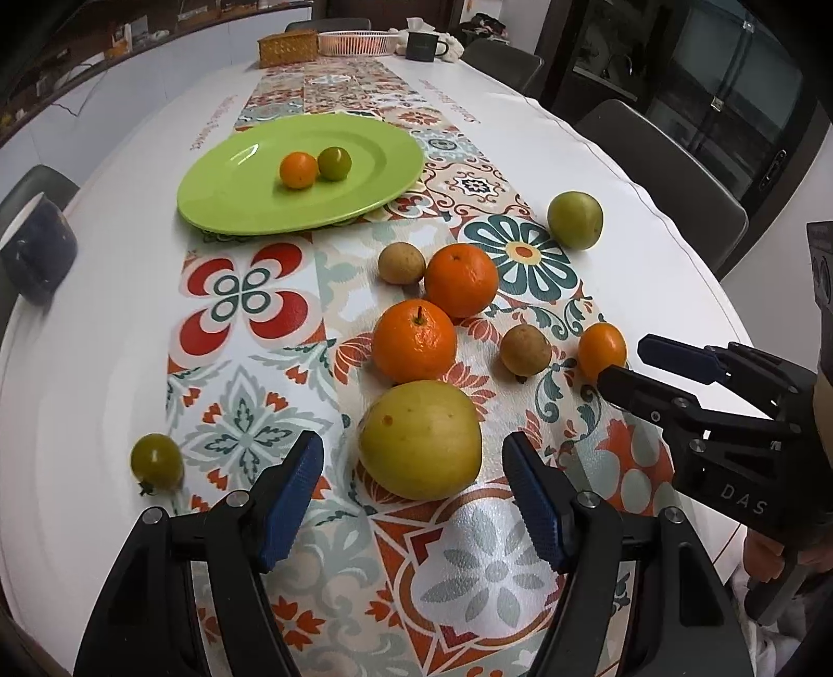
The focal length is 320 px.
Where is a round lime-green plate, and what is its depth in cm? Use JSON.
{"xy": [235, 193], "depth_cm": 21.3}
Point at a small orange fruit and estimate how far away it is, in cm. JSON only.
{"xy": [298, 170], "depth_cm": 20.2}
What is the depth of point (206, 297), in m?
0.170
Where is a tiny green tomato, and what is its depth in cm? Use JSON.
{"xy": [156, 462], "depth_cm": 10.3}
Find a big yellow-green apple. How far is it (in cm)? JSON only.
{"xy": [420, 439], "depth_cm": 10.3}
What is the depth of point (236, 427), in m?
0.138
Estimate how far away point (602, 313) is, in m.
0.207
